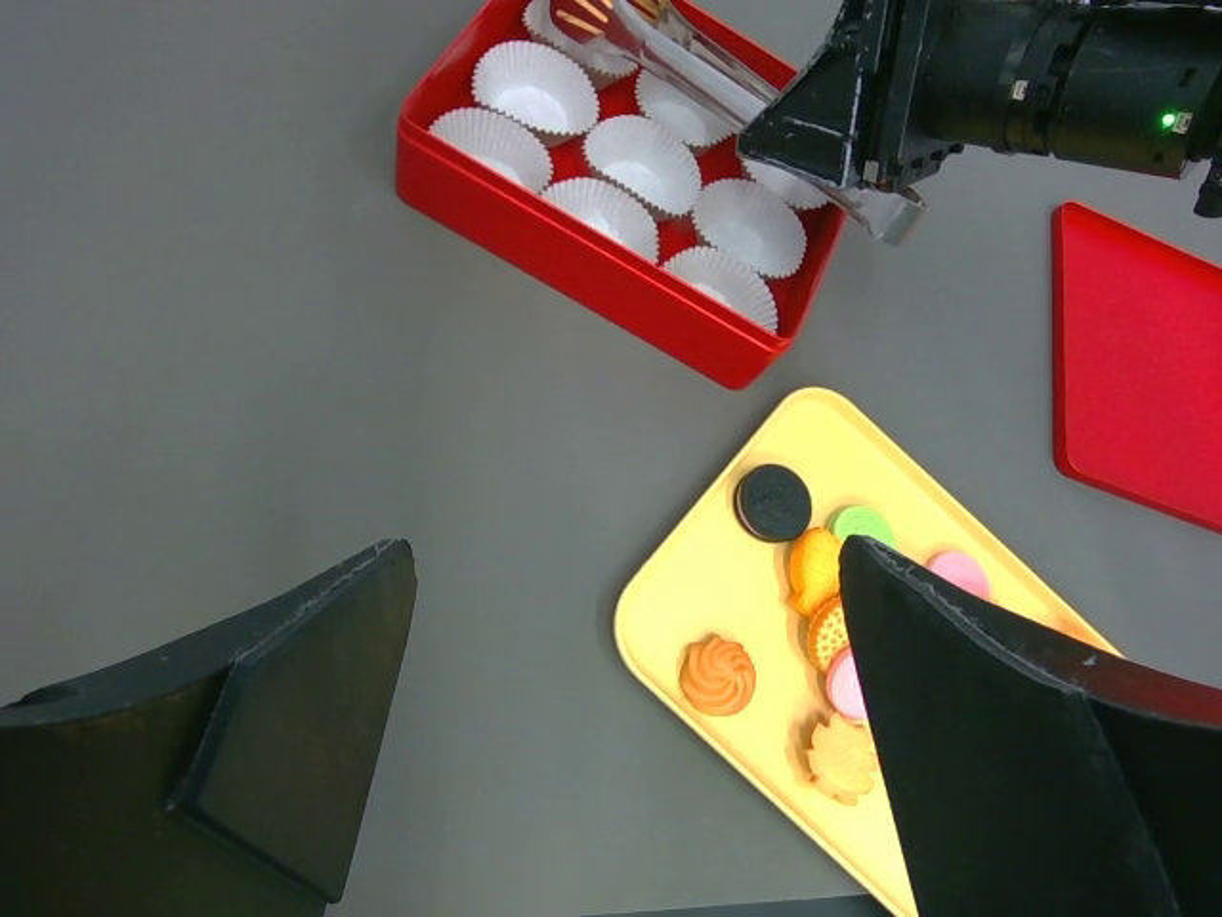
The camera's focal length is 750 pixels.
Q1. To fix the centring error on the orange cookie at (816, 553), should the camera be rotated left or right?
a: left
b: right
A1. b: right

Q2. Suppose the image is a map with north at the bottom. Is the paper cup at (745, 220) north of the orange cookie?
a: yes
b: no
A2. b: no

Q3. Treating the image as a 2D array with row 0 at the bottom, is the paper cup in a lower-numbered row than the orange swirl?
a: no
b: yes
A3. a: no

